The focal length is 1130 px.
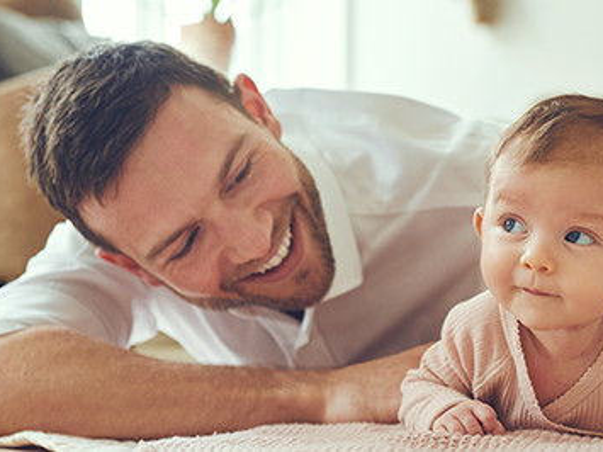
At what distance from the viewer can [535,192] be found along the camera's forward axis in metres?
0.81

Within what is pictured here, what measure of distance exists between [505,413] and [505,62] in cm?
348

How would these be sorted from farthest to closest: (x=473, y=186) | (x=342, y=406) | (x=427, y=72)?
1. (x=427, y=72)
2. (x=473, y=186)
3. (x=342, y=406)

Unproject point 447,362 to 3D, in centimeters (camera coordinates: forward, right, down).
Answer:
(94, 12, 11)

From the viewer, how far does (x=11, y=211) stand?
84.4 inches

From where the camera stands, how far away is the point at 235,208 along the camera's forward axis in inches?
41.6

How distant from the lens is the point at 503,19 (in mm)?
4278

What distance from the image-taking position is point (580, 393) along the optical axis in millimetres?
900

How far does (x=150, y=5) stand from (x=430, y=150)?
3047 mm

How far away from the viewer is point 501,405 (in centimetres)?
93

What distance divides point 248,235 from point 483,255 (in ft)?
0.93

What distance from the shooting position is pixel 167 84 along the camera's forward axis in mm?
1094

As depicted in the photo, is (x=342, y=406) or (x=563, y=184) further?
(x=342, y=406)

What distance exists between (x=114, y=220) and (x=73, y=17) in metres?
1.92

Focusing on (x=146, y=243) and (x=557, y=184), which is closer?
(x=557, y=184)

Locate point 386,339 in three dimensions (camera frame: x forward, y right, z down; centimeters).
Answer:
(127, 10, 13)

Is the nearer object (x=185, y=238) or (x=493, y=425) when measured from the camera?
(x=493, y=425)

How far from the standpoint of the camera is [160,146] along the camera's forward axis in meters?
1.05

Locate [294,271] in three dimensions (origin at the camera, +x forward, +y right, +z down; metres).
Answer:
(1.14, -0.01, 0.05)

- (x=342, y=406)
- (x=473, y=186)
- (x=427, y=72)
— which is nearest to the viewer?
(x=342, y=406)

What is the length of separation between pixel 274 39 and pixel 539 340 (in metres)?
3.79

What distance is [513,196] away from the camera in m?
0.82

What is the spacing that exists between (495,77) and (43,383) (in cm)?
349
